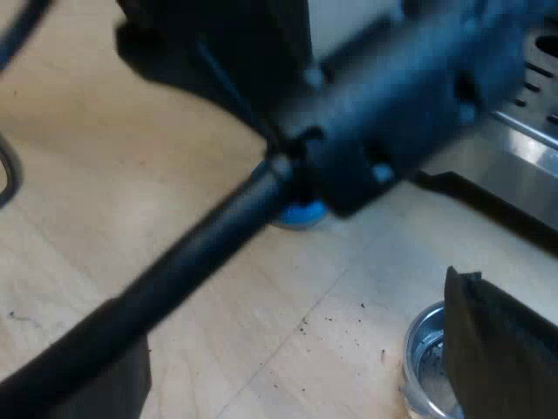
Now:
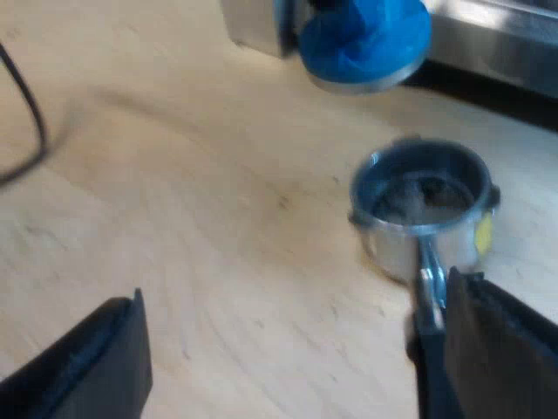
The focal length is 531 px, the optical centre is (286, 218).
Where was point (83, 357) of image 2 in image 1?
on the gripper
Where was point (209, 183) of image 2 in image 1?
[222, 285]
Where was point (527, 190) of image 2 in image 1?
out of view
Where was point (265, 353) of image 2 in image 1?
out of view
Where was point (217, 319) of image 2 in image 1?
out of view
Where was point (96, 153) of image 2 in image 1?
[97, 221]
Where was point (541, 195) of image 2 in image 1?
out of view
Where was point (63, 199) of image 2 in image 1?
[54, 278]
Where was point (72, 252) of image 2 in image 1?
hidden
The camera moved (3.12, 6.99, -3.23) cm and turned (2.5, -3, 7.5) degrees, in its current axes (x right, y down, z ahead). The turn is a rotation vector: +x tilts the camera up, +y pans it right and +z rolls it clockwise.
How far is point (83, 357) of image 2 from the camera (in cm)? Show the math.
Same point in image 1: it moves with the camera, so can't triangulate
Estimated depth ≈ 7.9 cm
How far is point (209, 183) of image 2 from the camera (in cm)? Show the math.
Same point in image 1: (222, 285)
Lens distortion: small
Corrected for the turn = (222, 285) rotated by (-2.5, 3, -7.5) degrees = (260, 314)
Disparity in y = 314 - 183 = 131 px
Pixels from centre = 314 - 218 = 96 px
Depth = (focal length * move down - pixels from centre * move ahead) / disparity = (531 * 6.99 - 96 * (-3.23)) / 131 = (3711.69 - (-310.08)) / 131 = 4021.77 / 131 = 30.7 cm
